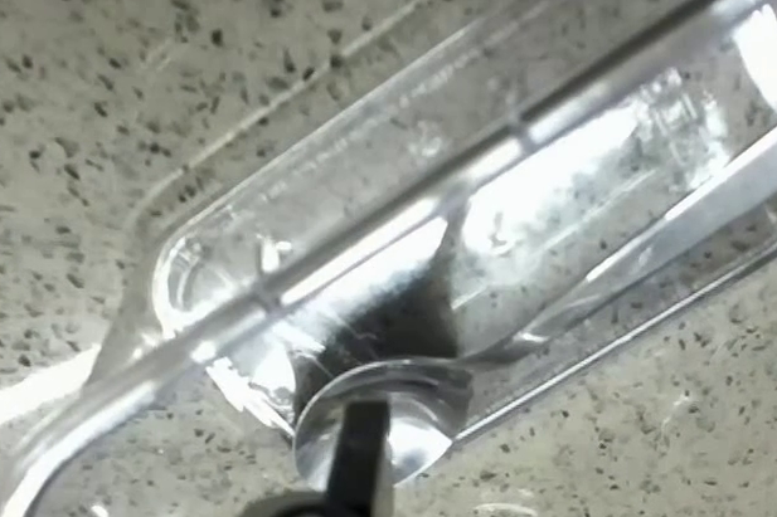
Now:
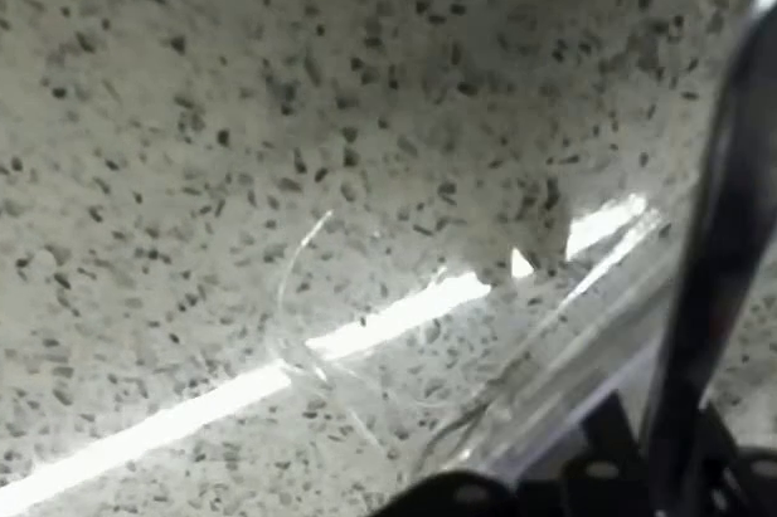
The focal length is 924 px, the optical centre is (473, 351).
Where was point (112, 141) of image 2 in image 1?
[114, 40]
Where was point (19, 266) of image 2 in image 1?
[32, 157]
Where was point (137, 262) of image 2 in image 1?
[140, 155]
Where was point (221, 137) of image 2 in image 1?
[214, 37]
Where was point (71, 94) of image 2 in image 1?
out of view
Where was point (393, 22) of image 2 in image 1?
out of view
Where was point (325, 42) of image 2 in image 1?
out of view
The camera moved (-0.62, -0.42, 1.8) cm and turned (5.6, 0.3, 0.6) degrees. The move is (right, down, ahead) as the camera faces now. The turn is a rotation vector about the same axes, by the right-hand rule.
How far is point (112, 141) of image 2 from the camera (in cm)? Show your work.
Match in image 1: (114, 40)
Lens distortion: small
With the camera's turn undone = (114, 40) rotated by (-5.6, -0.3, -0.6) degrees = (116, 141)
Disparity in x = 116 - 112 = 4 px, too small to triangulate
Depth by eye ≈ 16.5 cm
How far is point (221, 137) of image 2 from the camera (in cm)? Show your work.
Match in image 1: (214, 37)
Lens distortion: small
With the camera's turn undone = (214, 37) rotated by (-5.6, -0.3, -0.6) degrees = (213, 137)
Disparity in x = 213 - 221 = -8 px, too small to triangulate
Depth by eye ≈ 16.8 cm
